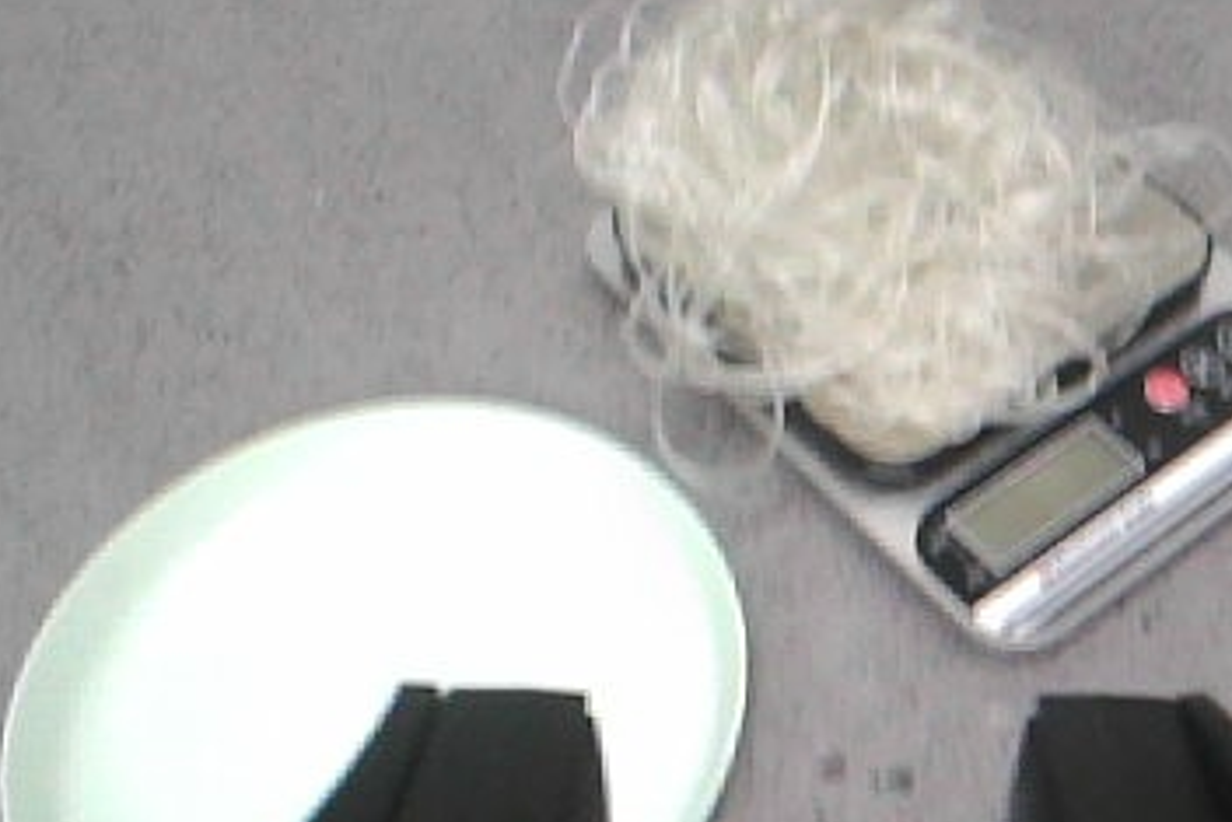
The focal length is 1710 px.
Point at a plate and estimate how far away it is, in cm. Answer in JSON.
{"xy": [365, 554], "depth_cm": 47.3}
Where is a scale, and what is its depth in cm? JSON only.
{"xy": [1034, 522], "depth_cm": 45.4}
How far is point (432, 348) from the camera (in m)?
0.529
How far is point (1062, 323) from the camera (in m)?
0.477
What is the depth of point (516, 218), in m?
0.564
